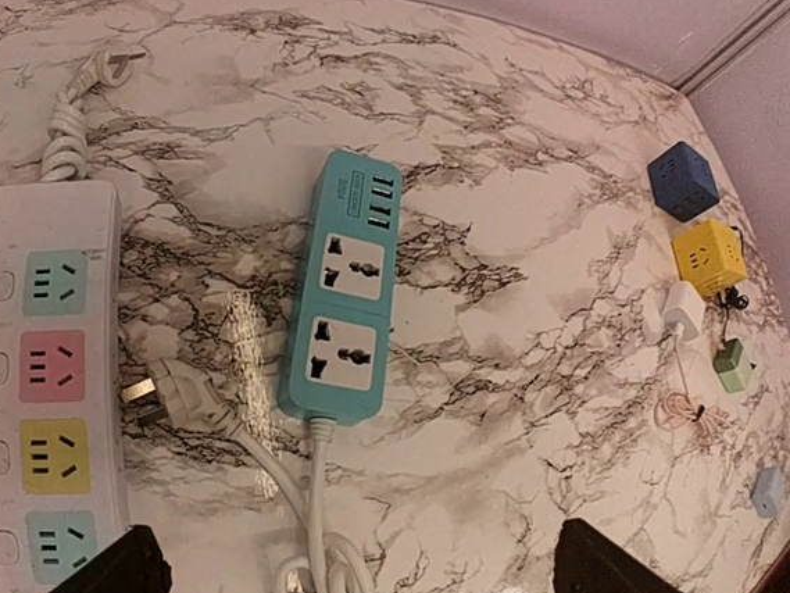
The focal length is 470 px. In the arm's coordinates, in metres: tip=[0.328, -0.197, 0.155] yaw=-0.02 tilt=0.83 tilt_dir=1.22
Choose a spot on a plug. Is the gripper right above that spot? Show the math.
Plug: pixel (172, 393)
Spot straight below the gripper: (265, 509)
Gap right in the picture ≈ -0.050 m
Gap up in the picture ≈ 0.058 m
Picture right, in the arm's axes = (cos(yaw), sin(yaw)) = (cos(-0.02), sin(-0.02)) = (1.000, -0.020)
Picture up, in the arm's axes = (-sin(yaw), cos(yaw)) = (0.020, 1.000)
Move = gap right × picture right + gap up × picture up = -0.050 × (1.000, -0.020) + 0.058 × (0.020, 1.000) = (-0.049, 0.059) m
New position = tip + move = (0.328, -0.197) + (-0.049, 0.059) = (0.279, -0.138) m
Length of the move = √((-0.049)² + 0.059²) = 0.077 m
Lined up (within 0.02 m)? 0.077 ≥ 0.02, so no
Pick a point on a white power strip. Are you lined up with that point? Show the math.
White power strip: pixel (47, 388)
Spot straight below the gripper: (265, 509)
Gap right in the picture ≈ -0.110 m
Gap up in the picture ≈ 0.051 m
Picture right, in the arm's axes = (cos(yaw), sin(yaw)) = (cos(-0.02), sin(-0.02)) = (1.000, -0.020)
Picture up, in the arm's axes = (-sin(yaw), cos(yaw)) = (0.020, 1.000)
Move = gap right × picture right + gap up × picture up = -0.110 × (1.000, -0.020) + 0.051 × (0.020, 1.000) = (-0.109, 0.053) m
New position = tip + move = (0.328, -0.197) + (-0.109, 0.053) = (0.219, -0.144) m
Length of the move = √((-0.109)² + 0.053²) = 0.121 m
Lined up (within 0.02 m)? 0.121 ≥ 0.02, so no
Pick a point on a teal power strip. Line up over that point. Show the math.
Teal power strip: pixel (339, 296)
Spot straight below the gripper: (265, 509)
Gap right in the picture ≈ 0.032 m
Gap up in the picture ≈ 0.110 m
Picture right, in the arm's axes = (cos(yaw), sin(yaw)) = (cos(-0.02), sin(-0.02)) = (1.000, -0.020)
Picture up, in the arm's axes = (-sin(yaw), cos(yaw)) = (0.020, 1.000)
Move = gap right × picture right + gap up × picture up = 0.032 × (1.000, -0.020) + 0.110 × (0.020, 1.000) = (0.034, 0.109) m
New position = tip + move = (0.328, -0.197) + (0.034, 0.109) = (0.362, -0.088) m
Length of the move = √(0.034² + 0.109²) = 0.114 m
Lined up already (within 0.02 m)? 0.114 ≥ 0.02, so no
